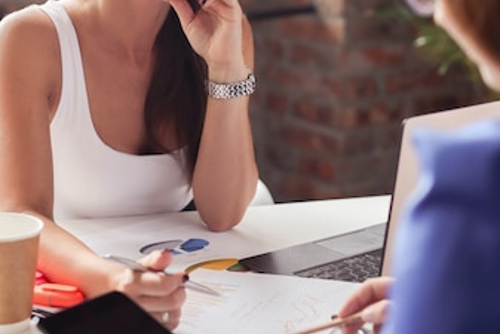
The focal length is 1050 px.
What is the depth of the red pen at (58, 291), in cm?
119.0
